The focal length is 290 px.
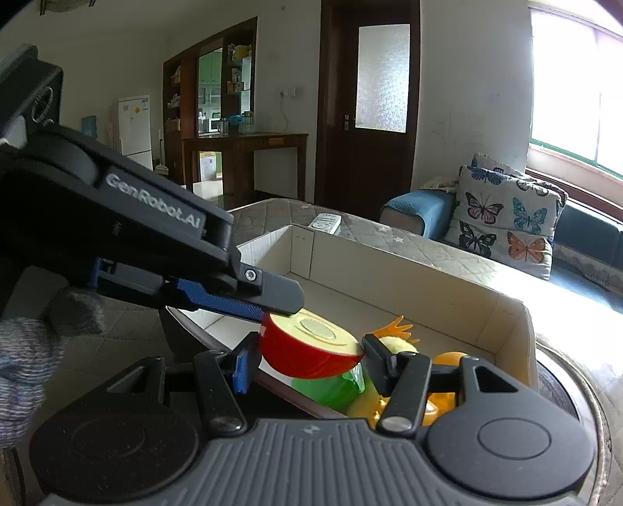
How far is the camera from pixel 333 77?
79.73 inches

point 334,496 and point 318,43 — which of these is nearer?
point 334,496

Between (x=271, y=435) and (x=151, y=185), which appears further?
(x=151, y=185)

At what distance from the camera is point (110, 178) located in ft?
0.207

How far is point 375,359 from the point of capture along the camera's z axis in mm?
112

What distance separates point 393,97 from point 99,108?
376.0 centimetres

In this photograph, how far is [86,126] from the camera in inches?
105.92

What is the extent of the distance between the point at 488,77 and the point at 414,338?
1910 mm

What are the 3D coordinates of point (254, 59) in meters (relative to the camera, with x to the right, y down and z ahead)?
(-0.562, -2.084, 2.296)

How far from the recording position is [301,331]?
123 mm

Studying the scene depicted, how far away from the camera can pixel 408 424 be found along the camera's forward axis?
54 mm

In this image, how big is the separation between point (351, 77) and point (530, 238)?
1.916 m

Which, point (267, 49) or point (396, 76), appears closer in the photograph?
point (396, 76)

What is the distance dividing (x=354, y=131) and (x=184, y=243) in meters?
2.456

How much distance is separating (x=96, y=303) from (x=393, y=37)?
2.603 meters

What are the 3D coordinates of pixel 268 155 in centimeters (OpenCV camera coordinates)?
(-41.5, -110.3, 264.3)

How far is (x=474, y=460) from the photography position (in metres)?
0.040

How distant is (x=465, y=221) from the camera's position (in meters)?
1.350

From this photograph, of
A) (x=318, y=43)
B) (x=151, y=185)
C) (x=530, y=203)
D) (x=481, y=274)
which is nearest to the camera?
(x=151, y=185)

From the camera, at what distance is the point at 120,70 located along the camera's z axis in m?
2.694

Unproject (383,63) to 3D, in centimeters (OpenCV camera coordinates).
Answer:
(59.3, -170.0, 189.9)

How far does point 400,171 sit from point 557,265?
1.362m

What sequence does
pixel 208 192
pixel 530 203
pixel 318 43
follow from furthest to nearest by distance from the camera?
pixel 208 192
pixel 318 43
pixel 530 203
